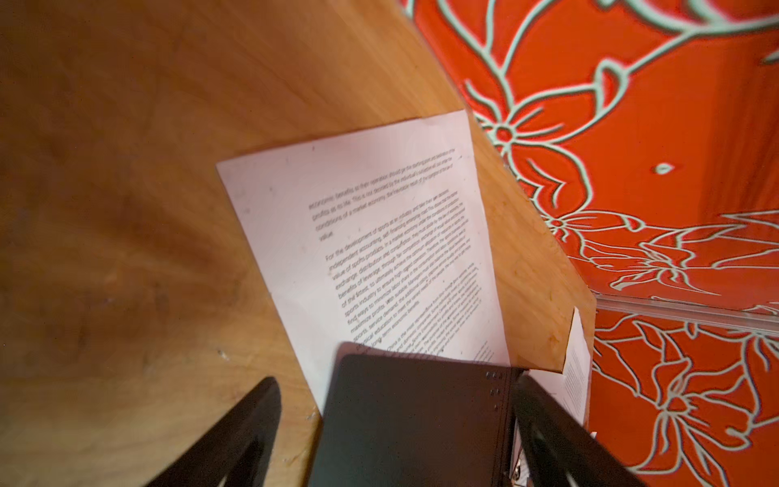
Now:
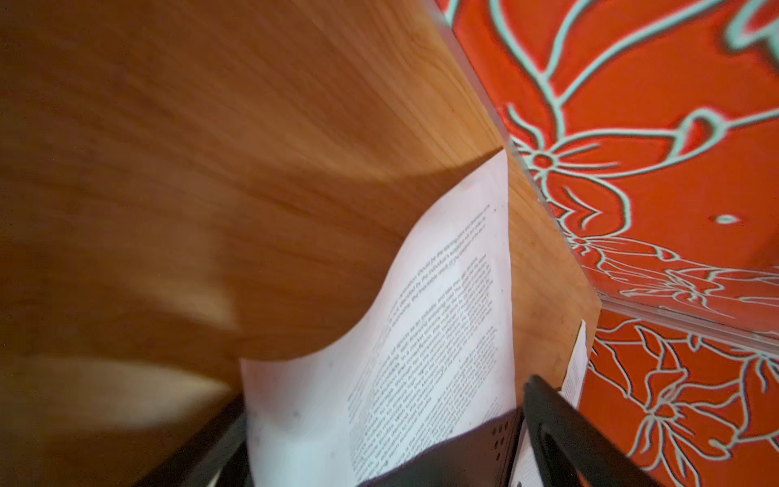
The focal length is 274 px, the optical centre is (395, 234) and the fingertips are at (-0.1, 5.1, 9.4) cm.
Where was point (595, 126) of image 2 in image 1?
[534, 90]
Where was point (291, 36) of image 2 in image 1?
out of view
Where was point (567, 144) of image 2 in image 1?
[518, 112]
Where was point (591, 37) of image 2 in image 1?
[510, 10]
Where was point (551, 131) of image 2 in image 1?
[503, 101]
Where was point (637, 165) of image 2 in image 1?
[576, 124]
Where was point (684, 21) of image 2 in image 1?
out of view
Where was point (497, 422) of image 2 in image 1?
[491, 368]
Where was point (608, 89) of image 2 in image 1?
[534, 54]
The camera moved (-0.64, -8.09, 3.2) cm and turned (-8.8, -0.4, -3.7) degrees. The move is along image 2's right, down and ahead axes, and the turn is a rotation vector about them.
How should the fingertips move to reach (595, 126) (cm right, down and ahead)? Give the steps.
Same point in image 1: (534, 90)
Lens distortion: small, but non-square pixels can throw off triangulation
Depth by eye: about 20.2 cm
Right of the camera: about 14.7 cm
Down from the camera: about -7.5 cm
Offset = (right, down, depth) - fingertips = (14.7, -7.5, 20.2) - (-0.1, 5.1, 9.4) = (14.8, -12.6, 10.8) cm
Between the fingers? no
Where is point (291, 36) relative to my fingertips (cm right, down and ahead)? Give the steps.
Same point in image 1: out of view, so can't triangulate
Depth by eye: about 8.7 cm
Right of the camera: about -3.3 cm
Down from the camera: about -5.9 cm
Offset = (right, down, depth) - fingertips = (-3.3, -5.9, 8.7) - (-0.1, 5.1, 9.4) = (-3.2, -11.0, -0.7) cm
Between the fingers? no
